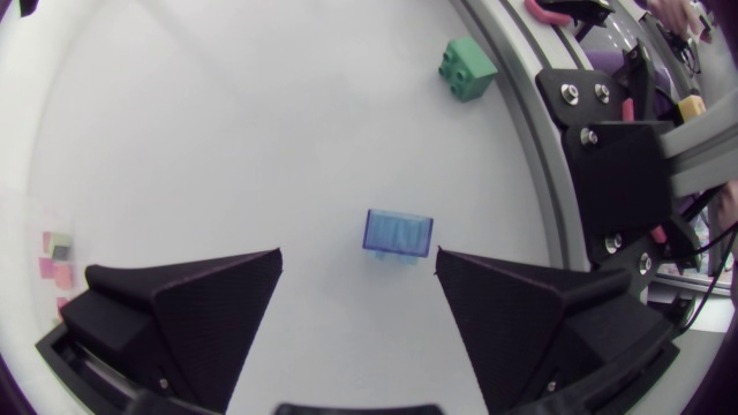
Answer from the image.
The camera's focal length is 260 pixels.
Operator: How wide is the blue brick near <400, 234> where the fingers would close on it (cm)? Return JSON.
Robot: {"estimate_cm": 1.9}
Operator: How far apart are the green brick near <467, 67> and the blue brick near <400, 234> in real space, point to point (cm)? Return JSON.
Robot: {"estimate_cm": 10.5}
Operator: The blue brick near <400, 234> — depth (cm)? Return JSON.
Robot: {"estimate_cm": 11.9}
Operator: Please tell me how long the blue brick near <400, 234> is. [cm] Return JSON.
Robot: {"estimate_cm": 3.1}
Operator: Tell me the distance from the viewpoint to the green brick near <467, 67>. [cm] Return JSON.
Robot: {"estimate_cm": 13.4}
